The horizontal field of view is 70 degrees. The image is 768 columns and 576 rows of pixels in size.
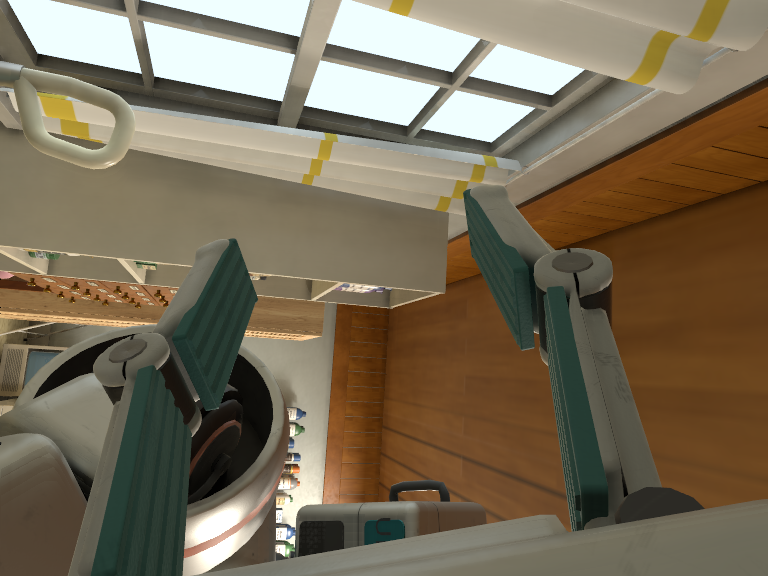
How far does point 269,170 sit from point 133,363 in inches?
55.29

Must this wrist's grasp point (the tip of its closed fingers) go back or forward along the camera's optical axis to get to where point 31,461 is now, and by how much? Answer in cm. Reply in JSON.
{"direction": "forward", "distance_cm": 11.8}

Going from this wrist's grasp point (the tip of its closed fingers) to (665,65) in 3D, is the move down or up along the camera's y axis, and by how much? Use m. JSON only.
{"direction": "up", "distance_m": 0.333}

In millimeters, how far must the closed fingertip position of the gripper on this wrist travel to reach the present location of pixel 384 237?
1488

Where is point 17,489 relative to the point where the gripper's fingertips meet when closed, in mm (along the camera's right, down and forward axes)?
(-177, 108, 108)

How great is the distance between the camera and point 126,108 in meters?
0.818

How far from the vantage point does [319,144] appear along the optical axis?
1256mm

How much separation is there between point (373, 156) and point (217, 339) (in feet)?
3.921

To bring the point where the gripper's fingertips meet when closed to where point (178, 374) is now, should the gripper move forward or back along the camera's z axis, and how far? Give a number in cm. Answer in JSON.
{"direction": "back", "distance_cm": 3.8}

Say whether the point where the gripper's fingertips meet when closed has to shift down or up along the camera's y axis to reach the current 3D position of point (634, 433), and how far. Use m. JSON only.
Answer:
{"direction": "down", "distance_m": 0.029}

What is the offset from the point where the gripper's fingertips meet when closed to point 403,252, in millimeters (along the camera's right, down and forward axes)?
(67, -101, 1493)

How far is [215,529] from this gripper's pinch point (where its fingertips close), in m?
0.283

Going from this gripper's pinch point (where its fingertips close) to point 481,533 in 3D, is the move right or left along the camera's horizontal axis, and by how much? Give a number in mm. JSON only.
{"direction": "right", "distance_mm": 19}

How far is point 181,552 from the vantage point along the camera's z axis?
4.09 inches

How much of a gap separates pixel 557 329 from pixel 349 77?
128.2cm

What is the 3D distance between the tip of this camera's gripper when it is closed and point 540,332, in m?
0.063

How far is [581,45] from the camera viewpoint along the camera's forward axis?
2.667ft

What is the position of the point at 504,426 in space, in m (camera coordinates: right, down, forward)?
(0.582, 0.669, 2.669)

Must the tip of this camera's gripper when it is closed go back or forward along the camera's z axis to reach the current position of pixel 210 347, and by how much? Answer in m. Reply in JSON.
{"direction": "back", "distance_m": 0.028}

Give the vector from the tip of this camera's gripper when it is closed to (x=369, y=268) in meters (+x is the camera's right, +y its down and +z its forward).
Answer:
(-0.034, -0.051, 1.455)
